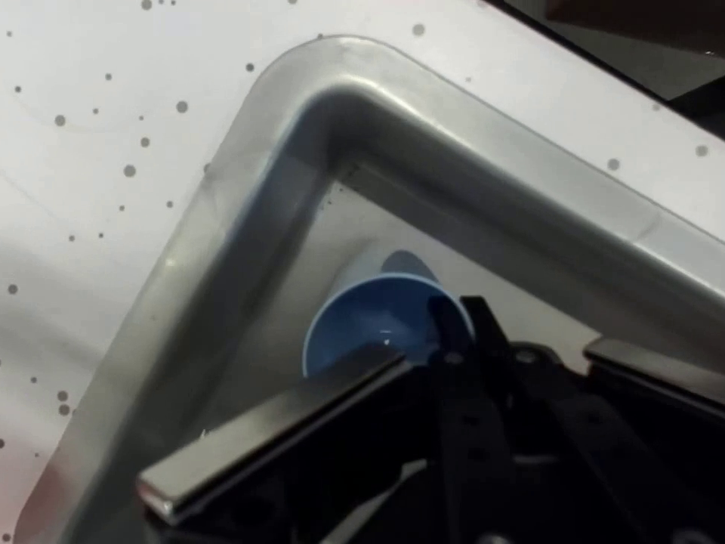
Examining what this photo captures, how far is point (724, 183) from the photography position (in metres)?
0.15

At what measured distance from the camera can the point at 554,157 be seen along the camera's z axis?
0.15 meters

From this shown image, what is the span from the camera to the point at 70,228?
0.521 ft

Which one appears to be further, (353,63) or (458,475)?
(353,63)

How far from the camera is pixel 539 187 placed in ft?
0.49

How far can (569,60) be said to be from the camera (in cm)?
14.9

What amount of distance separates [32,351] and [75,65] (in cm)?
8.2

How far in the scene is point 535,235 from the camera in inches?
7.38

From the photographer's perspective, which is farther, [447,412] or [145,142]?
[145,142]

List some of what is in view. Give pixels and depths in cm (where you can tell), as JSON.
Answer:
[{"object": "sink", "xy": [537, 177], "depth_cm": 15.0}, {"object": "light blue cup", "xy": [359, 320]}]

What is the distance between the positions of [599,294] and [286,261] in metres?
0.12

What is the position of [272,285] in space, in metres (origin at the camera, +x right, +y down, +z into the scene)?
(-0.035, 0.005, 0.215)

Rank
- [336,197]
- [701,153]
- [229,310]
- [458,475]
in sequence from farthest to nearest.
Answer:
[336,197] > [229,310] > [701,153] > [458,475]

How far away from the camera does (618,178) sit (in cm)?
15.0

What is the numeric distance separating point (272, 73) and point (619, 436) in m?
0.12

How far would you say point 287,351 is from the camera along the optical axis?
217mm

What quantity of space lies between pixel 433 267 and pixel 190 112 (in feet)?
0.35

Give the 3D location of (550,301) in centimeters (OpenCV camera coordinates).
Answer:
(7.3, 1.2, 21.3)
